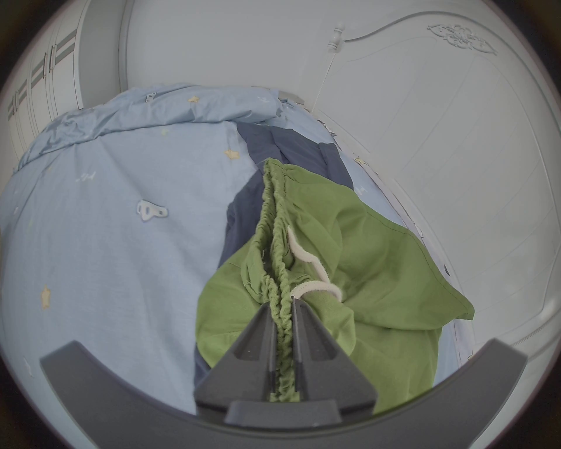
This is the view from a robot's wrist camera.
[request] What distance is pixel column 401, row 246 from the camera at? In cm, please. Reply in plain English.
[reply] I'd say 18.1 centimeters.
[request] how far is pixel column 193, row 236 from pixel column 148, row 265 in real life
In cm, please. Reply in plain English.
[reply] Somewhere around 6.4 centimeters.
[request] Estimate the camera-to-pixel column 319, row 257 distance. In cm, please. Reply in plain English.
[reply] Around 13.9 centimeters.
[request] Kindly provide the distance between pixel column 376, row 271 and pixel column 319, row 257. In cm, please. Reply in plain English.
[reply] My estimate is 9.5 centimeters.
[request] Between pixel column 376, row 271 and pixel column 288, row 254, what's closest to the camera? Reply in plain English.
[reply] Looks like pixel column 288, row 254.
